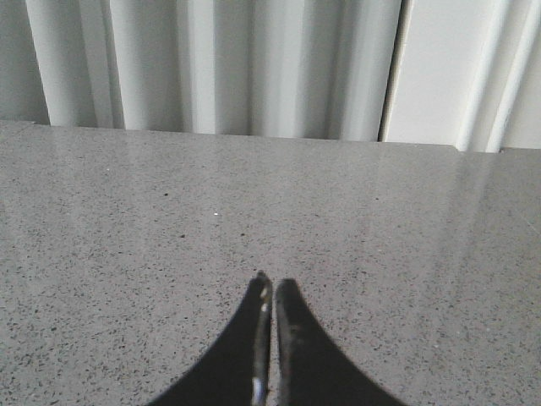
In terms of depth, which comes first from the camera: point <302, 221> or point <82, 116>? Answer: point <302, 221>
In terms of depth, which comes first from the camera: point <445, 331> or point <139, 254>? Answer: point <445, 331>
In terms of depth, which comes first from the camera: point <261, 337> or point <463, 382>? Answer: point <261, 337>
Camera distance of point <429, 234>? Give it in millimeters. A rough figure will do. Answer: 440
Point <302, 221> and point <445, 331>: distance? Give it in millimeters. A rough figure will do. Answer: 182
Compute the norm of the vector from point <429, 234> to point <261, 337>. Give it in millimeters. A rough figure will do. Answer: 395
